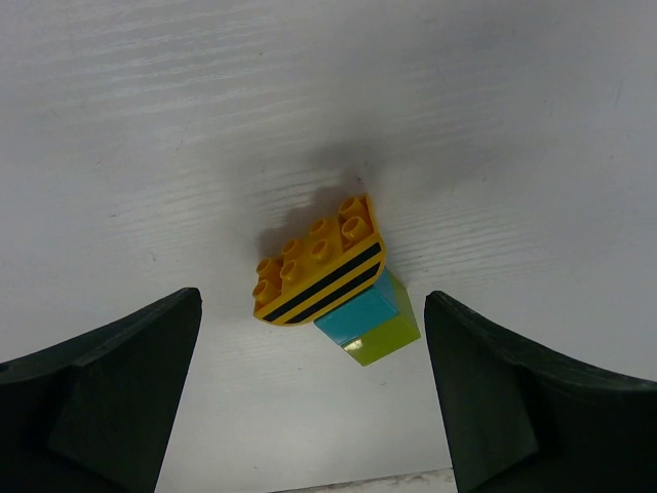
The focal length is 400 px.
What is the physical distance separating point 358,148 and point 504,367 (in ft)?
0.335

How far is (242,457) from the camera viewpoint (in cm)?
29.1

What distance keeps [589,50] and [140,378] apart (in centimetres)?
17.9

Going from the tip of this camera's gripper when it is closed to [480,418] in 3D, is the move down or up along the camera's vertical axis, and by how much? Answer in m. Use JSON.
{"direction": "down", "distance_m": 0.022}

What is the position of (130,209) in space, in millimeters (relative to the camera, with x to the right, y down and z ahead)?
(-82, -18, 168)

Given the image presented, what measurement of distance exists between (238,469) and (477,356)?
0.269 metres

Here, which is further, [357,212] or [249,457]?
[249,457]

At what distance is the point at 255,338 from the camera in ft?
0.713

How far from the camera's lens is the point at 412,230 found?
7.12 inches

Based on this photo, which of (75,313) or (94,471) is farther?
(75,313)

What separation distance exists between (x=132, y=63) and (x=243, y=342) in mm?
142

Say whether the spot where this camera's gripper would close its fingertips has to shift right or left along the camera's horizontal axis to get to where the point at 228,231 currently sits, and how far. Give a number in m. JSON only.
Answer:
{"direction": "left", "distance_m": 0.037}

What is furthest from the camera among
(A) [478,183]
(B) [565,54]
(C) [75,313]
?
(C) [75,313]

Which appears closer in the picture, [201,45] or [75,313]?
[201,45]

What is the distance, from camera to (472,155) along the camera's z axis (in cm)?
16.1

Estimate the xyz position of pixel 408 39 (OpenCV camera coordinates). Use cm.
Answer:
(2.9, -7.3, 13.6)

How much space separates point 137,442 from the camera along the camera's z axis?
0.102 m

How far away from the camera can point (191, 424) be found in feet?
0.865

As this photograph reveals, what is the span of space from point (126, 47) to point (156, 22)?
0.014 meters

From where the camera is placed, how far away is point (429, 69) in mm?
141

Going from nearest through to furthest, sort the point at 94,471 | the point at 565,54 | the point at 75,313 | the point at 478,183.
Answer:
the point at 94,471 < the point at 565,54 < the point at 478,183 < the point at 75,313

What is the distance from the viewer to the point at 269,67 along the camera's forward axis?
139mm

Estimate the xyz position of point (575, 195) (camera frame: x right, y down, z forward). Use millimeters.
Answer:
(110, -25, 174)

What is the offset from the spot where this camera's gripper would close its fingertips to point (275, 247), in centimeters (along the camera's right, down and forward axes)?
(-1.7, -2.0, 3.4)

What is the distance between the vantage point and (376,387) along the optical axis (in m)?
0.248

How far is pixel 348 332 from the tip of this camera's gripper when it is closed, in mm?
34

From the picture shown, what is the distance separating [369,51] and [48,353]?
129 mm
